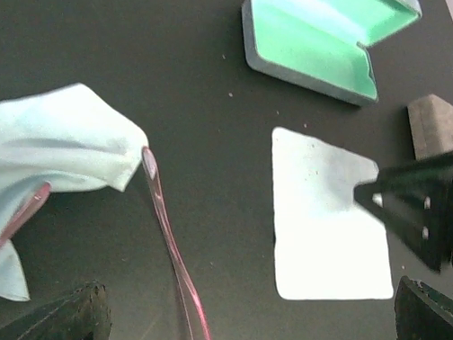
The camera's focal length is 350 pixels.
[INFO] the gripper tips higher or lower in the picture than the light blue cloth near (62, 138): lower
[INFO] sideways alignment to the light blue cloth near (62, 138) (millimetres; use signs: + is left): 99
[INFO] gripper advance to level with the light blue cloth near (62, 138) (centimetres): 9.8
